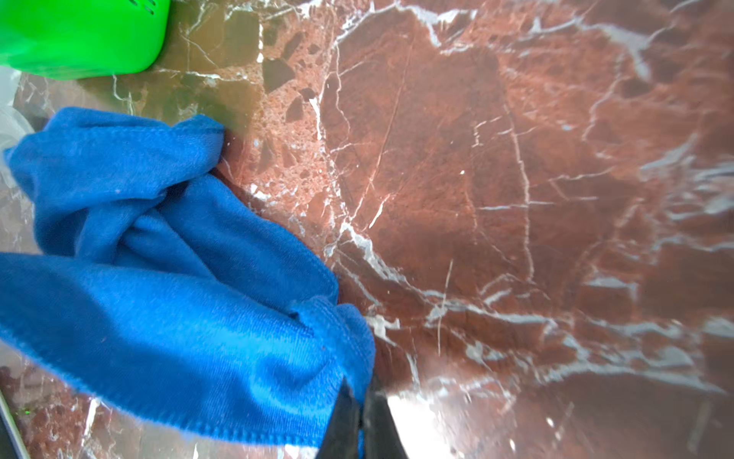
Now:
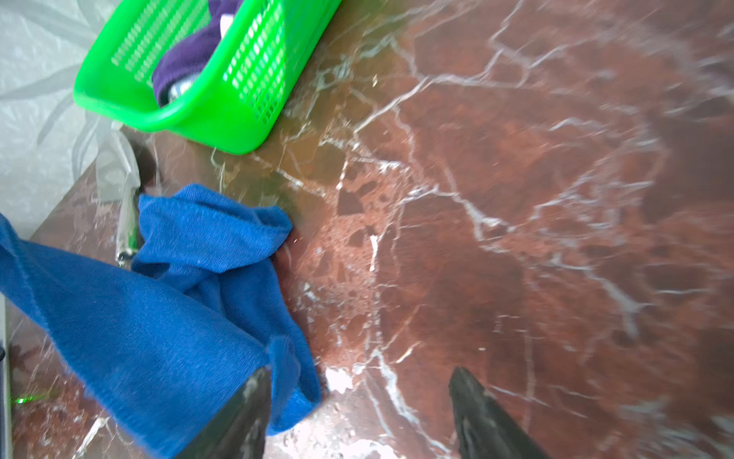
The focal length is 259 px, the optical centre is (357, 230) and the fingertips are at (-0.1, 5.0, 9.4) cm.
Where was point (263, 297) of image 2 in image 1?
[221, 212]
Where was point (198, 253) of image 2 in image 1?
[112, 182]
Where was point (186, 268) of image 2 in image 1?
[108, 208]
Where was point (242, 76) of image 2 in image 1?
out of view
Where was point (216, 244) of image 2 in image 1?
[134, 168]
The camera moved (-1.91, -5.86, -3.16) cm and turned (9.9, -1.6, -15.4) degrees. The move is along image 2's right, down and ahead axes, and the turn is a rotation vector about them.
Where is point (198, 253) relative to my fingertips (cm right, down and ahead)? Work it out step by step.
Same point in image 1: (112, 182)
Lens distortion: small
With the camera's turn undone = (112, 182) rotated by (-9.9, 1.6, 15.4) degrees = (148, 169)
Parallax in y = 169 - 253 = -84 px
Pixels from centre = 169 - 230 = -61 px
Depth = (focal length * move down - pixels from centre * move ahead) / parallax = (259 * (-5.86) - (-61) * (-3.16)) / (-84) = (-1517.74 - 192.76) / (-84) = -1710.5 / (-84) = 20.4 cm
Right of the camera: about -12.5 cm
Down from the camera: about 1.6 cm
From the fingertips = (right, down, depth) - fingertips = (-12.5, 1.6, 20.4) - (-0.1, 5.0, 9.4) = (-12.4, -3.4, 11.0) cm
Would closing now pinch that exact spot? no
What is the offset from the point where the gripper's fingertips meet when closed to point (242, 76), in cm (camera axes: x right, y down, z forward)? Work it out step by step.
Same point in image 1: out of view, so can't triangulate
Estimated depth: about 22.9 cm
Right of the camera: about -10.2 cm
Down from the camera: about -12.8 cm
From the fingertips = (right, down, depth) - fingertips = (-10.2, -12.8, 22.9) - (-0.1, 5.0, 9.4) = (-10.1, -17.8, 13.5) cm
Would closing now pinch that exact spot? no
